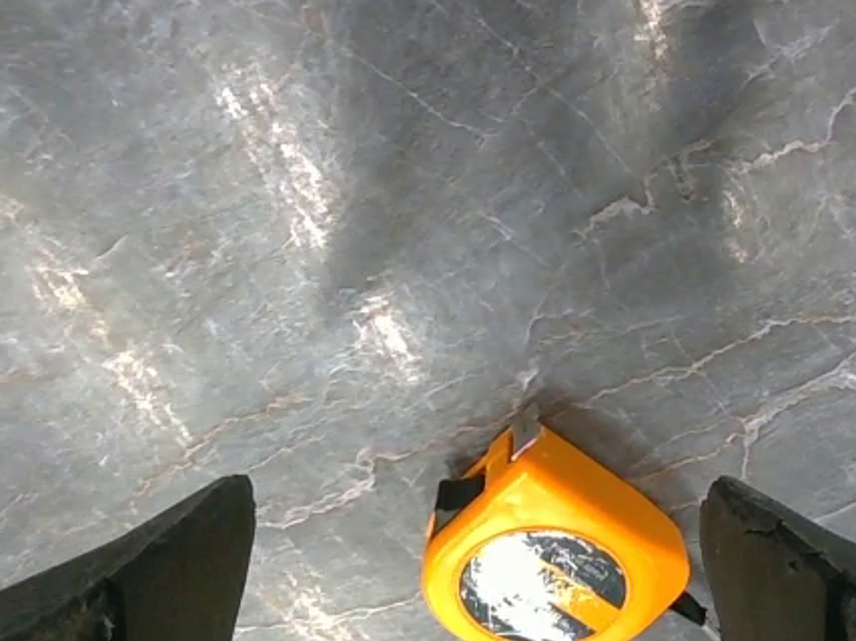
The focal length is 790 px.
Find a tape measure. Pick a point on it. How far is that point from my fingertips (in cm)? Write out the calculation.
Where the fingertips would meet: at (474, 496), depth ≈ 14.9 cm
Tape measure: at (554, 561), depth ≈ 18.5 cm
Ahead = object depth - fingertip depth = 18.5 - 14.9 = 3.6 cm
Right of the fingertips ≈ 1.8 cm
Down from the fingertips ≈ 2.0 cm
Total distance = sqrt(ahead^2 + right^2 + down^2) = sqrt(3.6^2 + 1.8^2 + 2.0^2) = 4.5 cm
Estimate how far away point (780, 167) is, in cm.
15.1
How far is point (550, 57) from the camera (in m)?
0.14
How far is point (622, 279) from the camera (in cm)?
16.6
